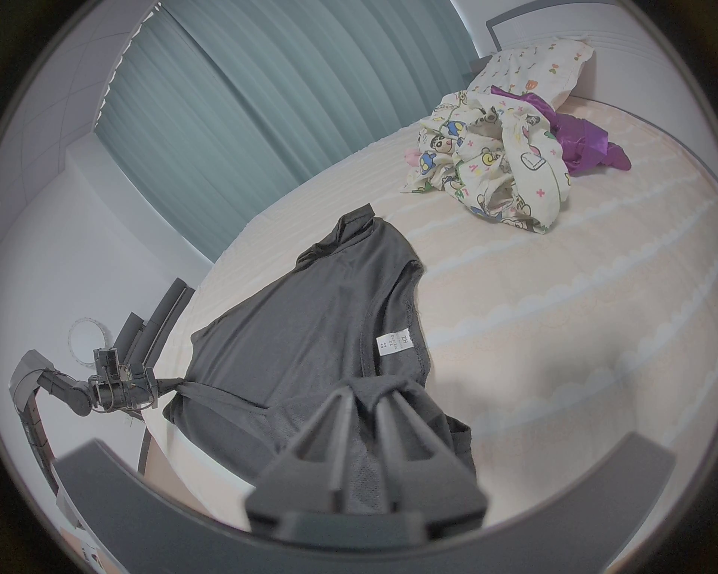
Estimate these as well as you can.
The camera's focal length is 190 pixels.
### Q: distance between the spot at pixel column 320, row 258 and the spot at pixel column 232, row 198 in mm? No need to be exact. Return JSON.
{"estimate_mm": 1852}

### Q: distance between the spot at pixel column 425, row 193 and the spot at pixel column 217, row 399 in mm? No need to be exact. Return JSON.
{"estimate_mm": 469}

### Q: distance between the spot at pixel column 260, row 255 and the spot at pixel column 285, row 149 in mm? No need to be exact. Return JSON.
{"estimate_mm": 1195}

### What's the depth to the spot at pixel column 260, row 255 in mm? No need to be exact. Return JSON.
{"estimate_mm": 583}

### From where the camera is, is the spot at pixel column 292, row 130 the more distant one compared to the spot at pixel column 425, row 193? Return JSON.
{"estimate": true}

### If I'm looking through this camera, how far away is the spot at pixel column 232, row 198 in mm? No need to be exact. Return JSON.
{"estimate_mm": 1554}

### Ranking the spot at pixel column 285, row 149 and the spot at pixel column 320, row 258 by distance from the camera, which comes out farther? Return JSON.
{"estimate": "spot at pixel column 285, row 149"}

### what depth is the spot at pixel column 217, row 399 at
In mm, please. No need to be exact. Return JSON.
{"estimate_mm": 217}

